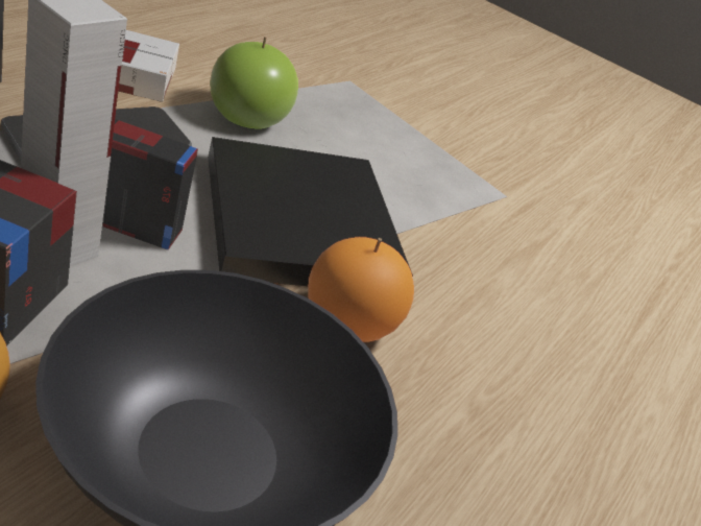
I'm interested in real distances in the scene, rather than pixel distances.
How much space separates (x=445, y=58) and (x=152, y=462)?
742 millimetres

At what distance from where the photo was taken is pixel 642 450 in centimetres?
55.4

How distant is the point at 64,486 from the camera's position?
0.408 meters

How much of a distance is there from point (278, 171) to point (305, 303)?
0.204 meters

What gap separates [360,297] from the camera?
0.515 m

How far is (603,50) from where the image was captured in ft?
3.981

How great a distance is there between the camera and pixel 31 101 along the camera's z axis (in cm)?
47.3

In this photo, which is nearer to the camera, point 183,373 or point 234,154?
point 183,373

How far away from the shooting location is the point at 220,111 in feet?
2.383

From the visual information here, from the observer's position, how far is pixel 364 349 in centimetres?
46.6

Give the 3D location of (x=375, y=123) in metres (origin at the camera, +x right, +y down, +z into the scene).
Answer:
(0.025, -0.143, 0.829)

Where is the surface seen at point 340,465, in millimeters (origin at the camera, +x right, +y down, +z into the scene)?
(-5, 110, 438)

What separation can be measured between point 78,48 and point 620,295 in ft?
1.596

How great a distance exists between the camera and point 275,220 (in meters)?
0.605

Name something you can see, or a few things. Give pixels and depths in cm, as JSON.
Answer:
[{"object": "box", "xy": [73, 104], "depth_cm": 45.6}, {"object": "bowl", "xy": [215, 404], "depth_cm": 47.3}]

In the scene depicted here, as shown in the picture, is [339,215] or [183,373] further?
[339,215]

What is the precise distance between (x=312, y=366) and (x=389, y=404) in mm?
65
